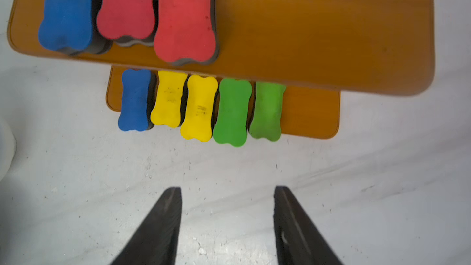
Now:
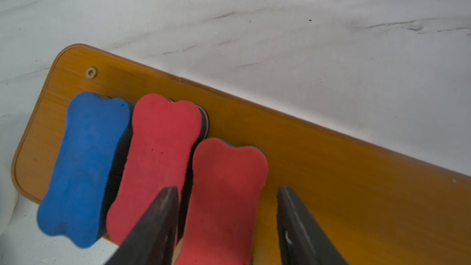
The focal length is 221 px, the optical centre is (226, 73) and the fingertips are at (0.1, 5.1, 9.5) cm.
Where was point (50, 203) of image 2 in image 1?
[47, 26]
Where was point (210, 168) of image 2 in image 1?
out of view
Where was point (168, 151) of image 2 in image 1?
out of view
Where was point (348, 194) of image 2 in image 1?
out of view
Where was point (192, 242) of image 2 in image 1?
[166, 15]
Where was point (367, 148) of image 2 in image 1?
out of view
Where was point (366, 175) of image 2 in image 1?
out of view
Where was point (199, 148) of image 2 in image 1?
out of view
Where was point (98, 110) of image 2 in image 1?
out of view
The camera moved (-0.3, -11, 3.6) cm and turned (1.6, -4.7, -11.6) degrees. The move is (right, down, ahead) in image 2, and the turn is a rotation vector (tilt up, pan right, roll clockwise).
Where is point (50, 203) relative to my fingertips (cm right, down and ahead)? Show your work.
Match in image 1: (47, 26)
Lens distortion: small
Without the rotation = (47, 26) rotated by (-1.6, 4.7, 11.6) degrees = (88, 4)
Disparity in y = 4 - 203 = -199 px
Pixels from centre = 4 - 73 = -69 px
Depth = (focal length × move down - pixels from centre × move ahead) / disparity = (221 × (-11) - (-69) × 3.6) / (-199) = (-2431 - (-248.4)) / (-199) = -2182.6 / (-199) = 11.0 cm
Right of the camera ≈ -8.8 cm
Down from the camera ≈ 6.1 cm
Offset = (right, down, depth) - fingertips = (-8.8, 6.1, 11.0) - (0.1, 5.1, 9.5) = (-8.9, 1.0, 1.5) cm
Between the fingers? no
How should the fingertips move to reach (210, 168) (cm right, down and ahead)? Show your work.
Match in image 1: out of view, so can't triangulate
Estimated depth ≈ 10.7 cm
Right of the camera ≈ -0.8 cm
Down from the camera ≈ 4.3 cm
Offset = (right, down, depth) - fingertips = (-0.8, 4.3, 10.7) - (0.1, 5.1, 9.5) = (-0.9, -0.8, 1.2) cm
Between the fingers? maybe
